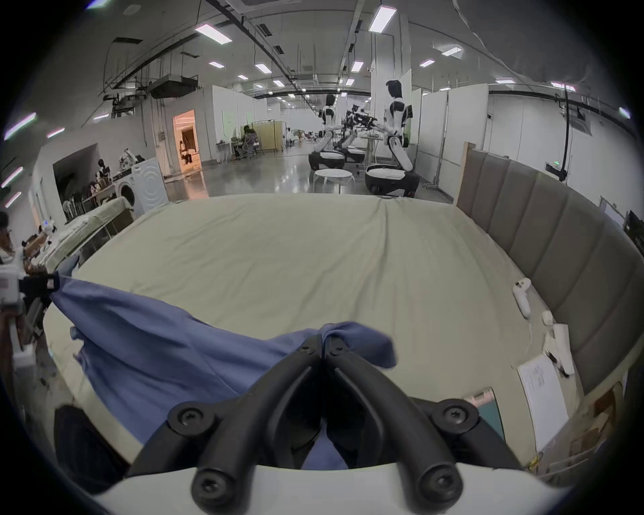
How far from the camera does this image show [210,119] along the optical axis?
481.7cm

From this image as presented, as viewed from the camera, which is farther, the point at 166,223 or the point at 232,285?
the point at 166,223

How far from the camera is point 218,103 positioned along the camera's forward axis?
4697 millimetres

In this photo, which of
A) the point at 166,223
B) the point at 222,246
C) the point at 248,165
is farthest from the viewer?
the point at 248,165

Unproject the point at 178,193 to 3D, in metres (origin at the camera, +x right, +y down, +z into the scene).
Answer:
(-3.046, -1.375, 3.167)

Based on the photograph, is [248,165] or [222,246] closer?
[222,246]

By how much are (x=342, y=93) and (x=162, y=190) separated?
24.490 feet

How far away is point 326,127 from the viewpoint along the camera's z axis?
3070mm

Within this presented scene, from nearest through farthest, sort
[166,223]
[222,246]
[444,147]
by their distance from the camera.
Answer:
[222,246], [166,223], [444,147]

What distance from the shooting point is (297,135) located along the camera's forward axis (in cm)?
656.6

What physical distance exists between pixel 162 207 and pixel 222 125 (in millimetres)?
6860

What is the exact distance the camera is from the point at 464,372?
0.774 ft

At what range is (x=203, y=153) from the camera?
5.571 meters

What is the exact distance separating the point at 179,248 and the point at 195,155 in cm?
802.6

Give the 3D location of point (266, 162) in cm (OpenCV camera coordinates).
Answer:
(-162.2, -277.8, 496.6)

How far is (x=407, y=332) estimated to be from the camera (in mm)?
319

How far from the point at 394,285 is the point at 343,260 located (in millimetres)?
147

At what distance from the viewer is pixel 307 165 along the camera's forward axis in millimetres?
4269

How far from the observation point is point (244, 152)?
5.942 m

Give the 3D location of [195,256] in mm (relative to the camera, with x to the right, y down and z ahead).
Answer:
(-390, -5, 508)

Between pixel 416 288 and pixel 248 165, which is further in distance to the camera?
pixel 248 165

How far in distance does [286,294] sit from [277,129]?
7881 millimetres

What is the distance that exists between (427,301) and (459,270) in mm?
188
